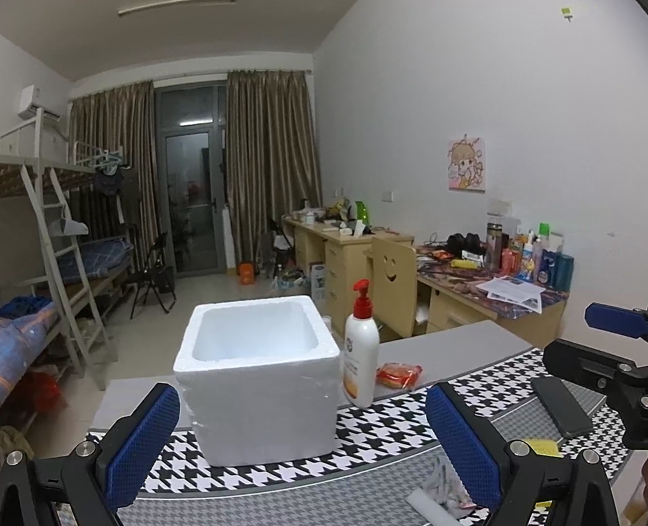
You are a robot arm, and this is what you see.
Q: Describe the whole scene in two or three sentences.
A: The photo shows a room with a metal bunk bed on the left, long curtains around a glazed door at the back, and wooden desks along the right wall. In front, a patterned table holds an open white container and a few small items. Black robotic grippers with blue pads reach in from the bottom and right edges.
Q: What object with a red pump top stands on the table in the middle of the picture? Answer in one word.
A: Bottle
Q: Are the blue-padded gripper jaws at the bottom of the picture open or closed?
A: The gripper jaws are open.
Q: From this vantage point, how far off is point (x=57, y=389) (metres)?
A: 1.06 m.
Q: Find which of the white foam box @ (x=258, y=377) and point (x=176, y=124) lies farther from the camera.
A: Point (x=176, y=124).
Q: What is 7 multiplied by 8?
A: Fifty-six
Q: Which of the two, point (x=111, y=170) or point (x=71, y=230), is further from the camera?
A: Point (x=111, y=170).
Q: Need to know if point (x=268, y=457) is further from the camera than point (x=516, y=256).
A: Nope.
